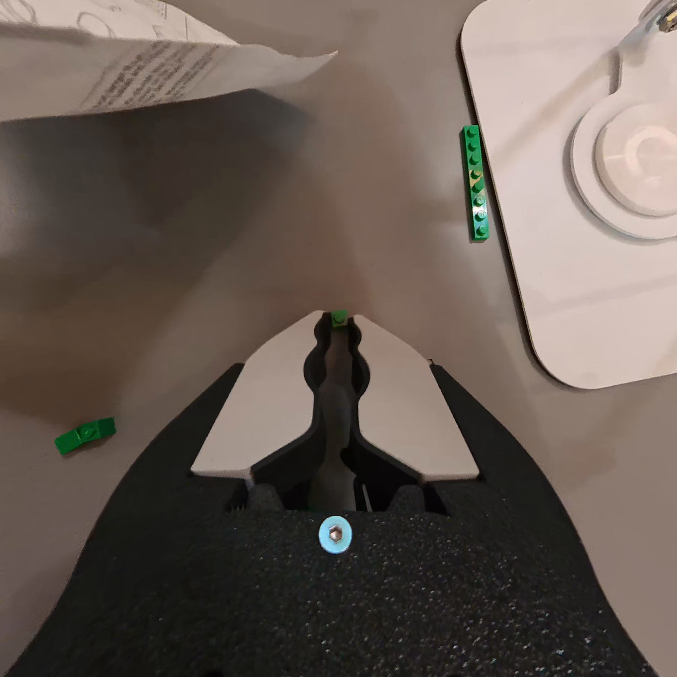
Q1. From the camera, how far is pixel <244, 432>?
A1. 72 millimeters

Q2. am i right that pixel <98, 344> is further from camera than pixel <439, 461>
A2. yes

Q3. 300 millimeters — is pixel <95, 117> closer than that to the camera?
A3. yes

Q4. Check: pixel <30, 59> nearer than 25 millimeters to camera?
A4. no

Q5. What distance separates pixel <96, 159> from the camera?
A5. 147 millimeters

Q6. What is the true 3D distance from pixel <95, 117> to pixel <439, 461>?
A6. 224 millimeters

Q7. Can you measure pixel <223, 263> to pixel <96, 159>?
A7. 85 millimeters

